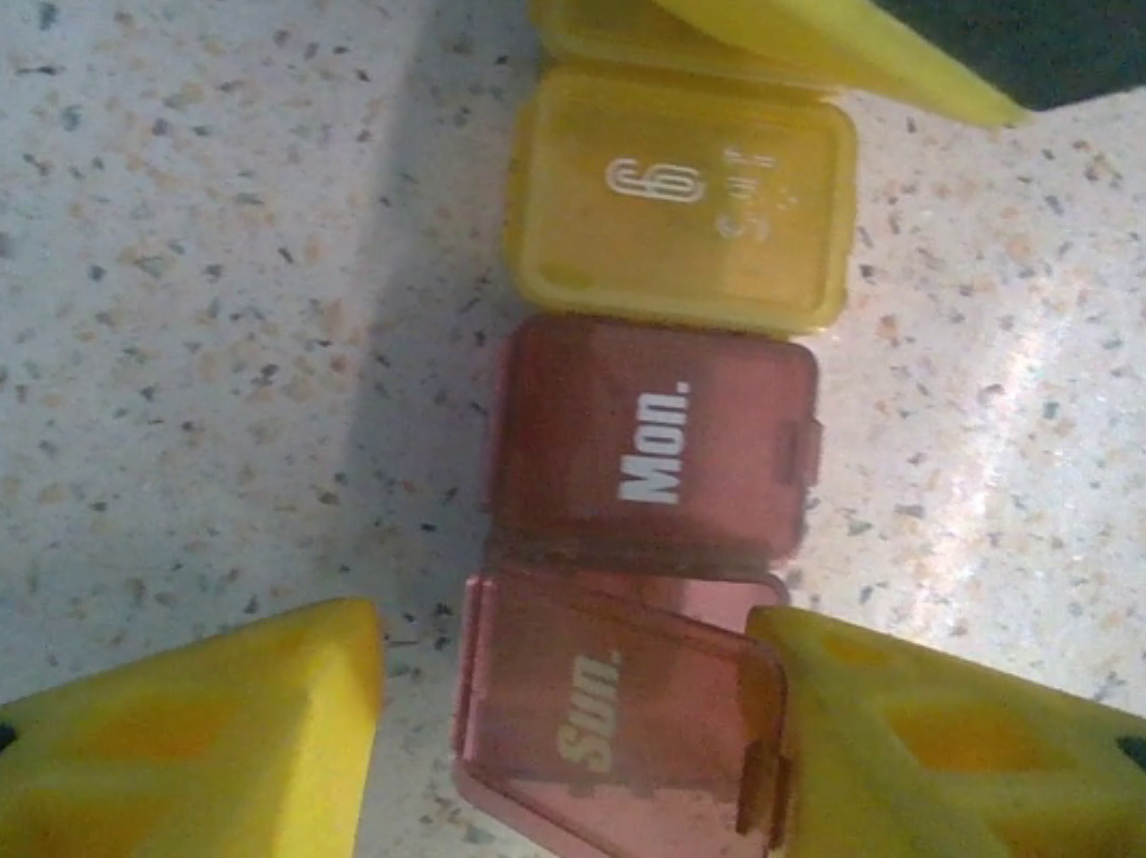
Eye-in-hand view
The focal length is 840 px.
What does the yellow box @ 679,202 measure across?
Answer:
Approx. 2.9 cm
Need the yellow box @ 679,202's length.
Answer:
Approx. 4.2 cm
